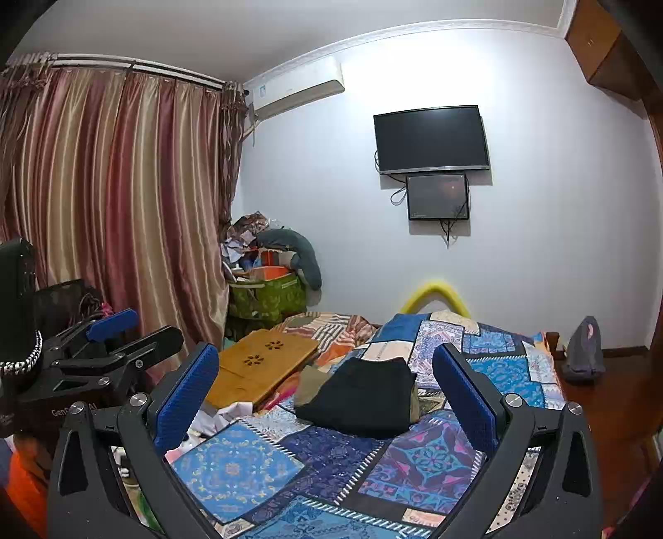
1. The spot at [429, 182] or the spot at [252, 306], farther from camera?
spot at [252, 306]
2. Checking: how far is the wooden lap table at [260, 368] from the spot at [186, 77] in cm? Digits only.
233
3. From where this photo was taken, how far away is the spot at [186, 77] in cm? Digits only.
147
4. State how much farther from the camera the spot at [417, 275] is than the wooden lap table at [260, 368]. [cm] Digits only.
80
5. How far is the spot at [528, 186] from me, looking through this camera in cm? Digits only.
115
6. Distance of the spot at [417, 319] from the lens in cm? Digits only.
94
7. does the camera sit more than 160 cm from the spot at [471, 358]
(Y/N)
N.
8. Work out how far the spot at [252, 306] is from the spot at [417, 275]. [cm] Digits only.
119
